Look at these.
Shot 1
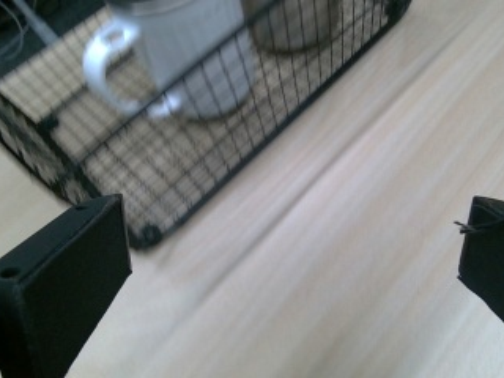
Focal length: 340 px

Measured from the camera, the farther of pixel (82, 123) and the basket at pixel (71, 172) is pixel (82, 123).
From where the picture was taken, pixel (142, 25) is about 22.9 centimeters away.
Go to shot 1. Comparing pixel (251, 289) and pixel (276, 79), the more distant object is pixel (276, 79).
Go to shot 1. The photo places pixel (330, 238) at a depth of 22.3 centimeters.
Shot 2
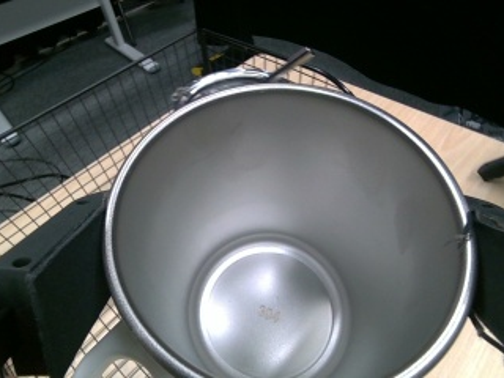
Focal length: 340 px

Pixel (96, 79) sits 177.4 centimeters from the camera.
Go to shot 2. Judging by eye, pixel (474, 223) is 7.8 centimeters from the camera.
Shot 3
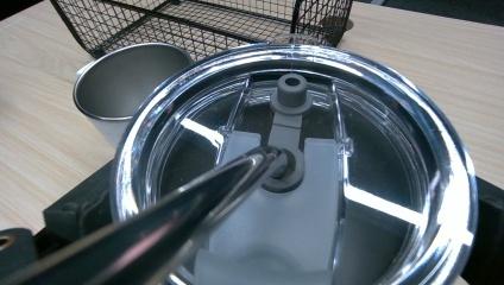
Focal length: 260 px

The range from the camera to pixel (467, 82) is 31.0 centimeters.
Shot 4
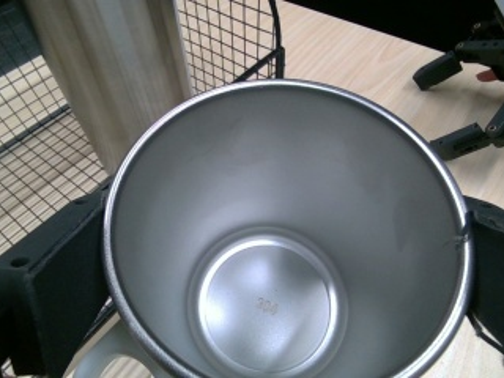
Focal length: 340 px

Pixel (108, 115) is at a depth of 22.1 centimeters.
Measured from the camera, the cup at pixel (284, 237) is 12.6 centimeters away.
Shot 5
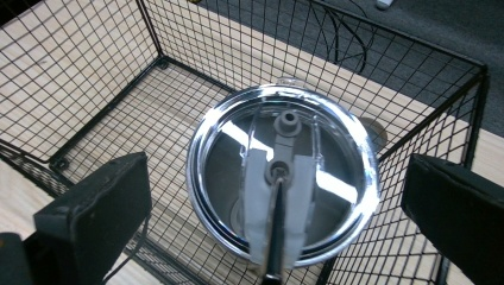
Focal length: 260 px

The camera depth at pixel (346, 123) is 12.9 centimeters.
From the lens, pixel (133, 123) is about 32.4 centimeters away.
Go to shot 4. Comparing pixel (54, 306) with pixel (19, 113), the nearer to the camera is pixel (54, 306).
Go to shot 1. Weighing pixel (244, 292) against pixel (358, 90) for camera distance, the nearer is pixel (244, 292).
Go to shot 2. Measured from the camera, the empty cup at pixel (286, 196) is 12.0 centimeters away.
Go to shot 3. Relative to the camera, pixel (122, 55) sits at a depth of 20.8 centimeters.
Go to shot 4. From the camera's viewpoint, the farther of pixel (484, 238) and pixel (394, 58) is pixel (394, 58).
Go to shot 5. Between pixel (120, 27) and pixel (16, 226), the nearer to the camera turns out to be pixel (16, 226).
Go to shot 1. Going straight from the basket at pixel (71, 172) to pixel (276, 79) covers 19.3 centimeters.
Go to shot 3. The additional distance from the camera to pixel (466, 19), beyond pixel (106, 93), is 131.9 centimeters.
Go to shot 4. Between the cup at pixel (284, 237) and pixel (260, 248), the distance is 1.0 centimeters.
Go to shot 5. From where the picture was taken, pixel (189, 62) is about 36.5 centimeters away.
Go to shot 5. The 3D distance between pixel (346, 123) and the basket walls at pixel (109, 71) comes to 32.6 centimeters.
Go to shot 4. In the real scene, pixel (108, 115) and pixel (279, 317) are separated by 17.5 centimeters, point to point.
